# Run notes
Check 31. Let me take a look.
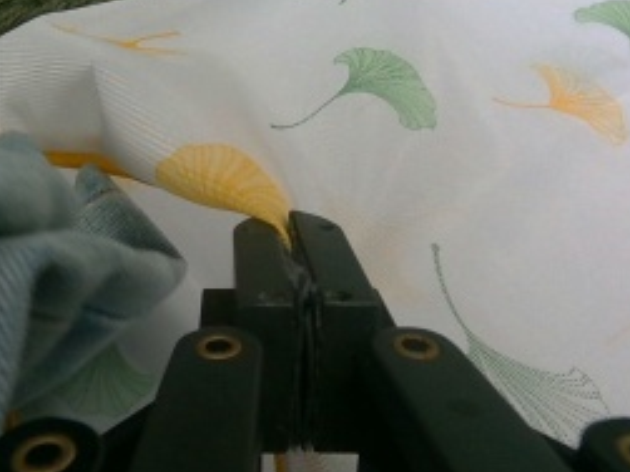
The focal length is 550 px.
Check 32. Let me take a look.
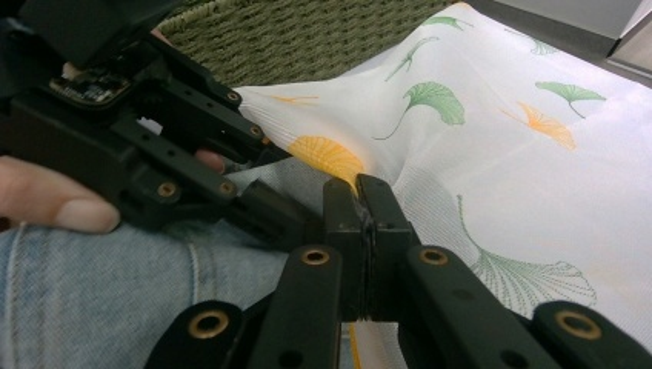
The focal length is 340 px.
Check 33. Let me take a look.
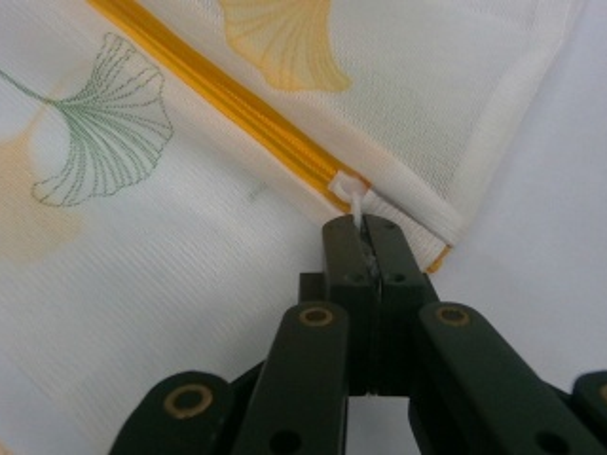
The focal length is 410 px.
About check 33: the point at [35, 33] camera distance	12.9 centimetres
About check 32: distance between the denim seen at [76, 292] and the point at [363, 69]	33.2 centimetres
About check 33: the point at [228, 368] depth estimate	10.5 centimetres
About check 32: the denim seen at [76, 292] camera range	10.4 centimetres
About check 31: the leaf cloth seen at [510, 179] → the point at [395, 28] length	10.4 centimetres
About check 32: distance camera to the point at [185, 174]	12.0 centimetres
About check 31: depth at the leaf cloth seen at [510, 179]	24.4 centimetres
